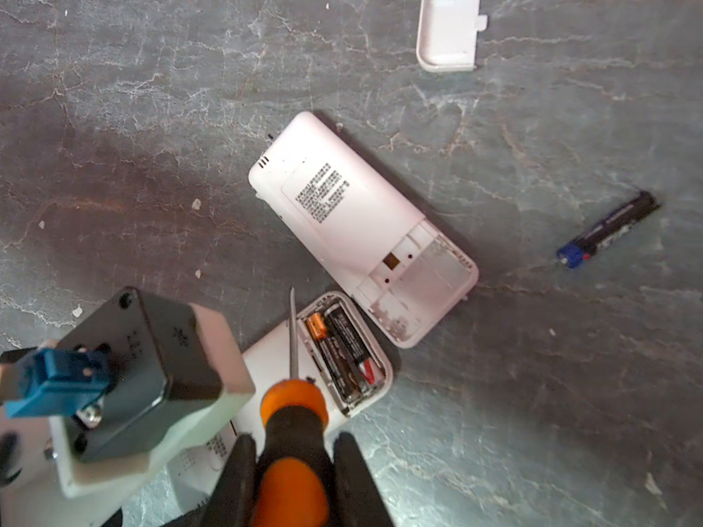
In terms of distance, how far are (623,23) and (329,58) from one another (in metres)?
0.149

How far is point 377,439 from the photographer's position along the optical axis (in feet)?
0.678

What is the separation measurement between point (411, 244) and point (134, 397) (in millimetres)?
143

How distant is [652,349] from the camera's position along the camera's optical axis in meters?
0.190

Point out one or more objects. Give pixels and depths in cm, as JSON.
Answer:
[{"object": "screwdriver", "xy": [289, 493], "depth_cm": 6.8}]

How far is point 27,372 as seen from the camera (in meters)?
0.074

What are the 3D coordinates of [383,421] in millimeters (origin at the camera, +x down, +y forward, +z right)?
(74, 207, 14)

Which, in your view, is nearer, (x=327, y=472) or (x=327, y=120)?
(x=327, y=472)

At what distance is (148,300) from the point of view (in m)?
0.095

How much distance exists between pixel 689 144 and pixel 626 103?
30mm

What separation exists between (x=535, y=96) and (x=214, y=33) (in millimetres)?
210

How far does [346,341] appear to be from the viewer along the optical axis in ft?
0.667

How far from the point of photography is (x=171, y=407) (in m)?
0.090

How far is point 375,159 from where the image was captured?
22.5cm

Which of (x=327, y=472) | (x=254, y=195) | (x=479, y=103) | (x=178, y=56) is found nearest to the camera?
(x=327, y=472)

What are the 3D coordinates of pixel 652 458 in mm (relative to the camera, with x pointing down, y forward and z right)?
(73, 186, 119)

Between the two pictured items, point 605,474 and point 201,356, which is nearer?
point 201,356

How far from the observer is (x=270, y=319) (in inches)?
8.86
